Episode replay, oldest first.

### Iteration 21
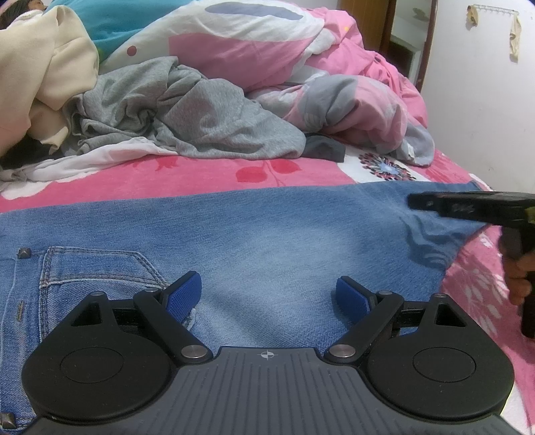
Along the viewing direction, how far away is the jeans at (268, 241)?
7.9 inches

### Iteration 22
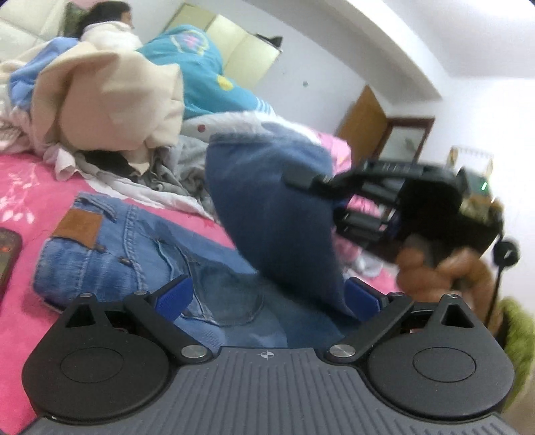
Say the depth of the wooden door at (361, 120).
97.9 inches
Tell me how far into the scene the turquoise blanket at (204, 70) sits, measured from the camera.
22.1 inches
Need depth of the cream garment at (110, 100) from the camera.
11.4 inches
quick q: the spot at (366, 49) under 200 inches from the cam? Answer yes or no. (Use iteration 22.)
yes
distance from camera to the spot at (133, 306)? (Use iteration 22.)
3.2 inches
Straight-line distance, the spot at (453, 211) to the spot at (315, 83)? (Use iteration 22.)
112.5 inches
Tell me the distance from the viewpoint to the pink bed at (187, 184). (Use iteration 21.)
11.2 inches
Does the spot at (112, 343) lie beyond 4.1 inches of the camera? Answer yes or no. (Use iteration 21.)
no
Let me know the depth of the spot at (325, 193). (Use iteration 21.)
10.9 inches
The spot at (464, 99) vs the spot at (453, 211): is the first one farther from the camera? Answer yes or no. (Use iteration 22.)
yes
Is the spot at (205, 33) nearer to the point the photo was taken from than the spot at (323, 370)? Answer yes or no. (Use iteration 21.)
no
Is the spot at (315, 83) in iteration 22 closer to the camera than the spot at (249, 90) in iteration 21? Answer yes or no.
no
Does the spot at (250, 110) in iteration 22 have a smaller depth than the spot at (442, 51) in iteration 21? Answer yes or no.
yes
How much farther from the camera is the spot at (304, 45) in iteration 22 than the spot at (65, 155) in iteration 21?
81.0 inches
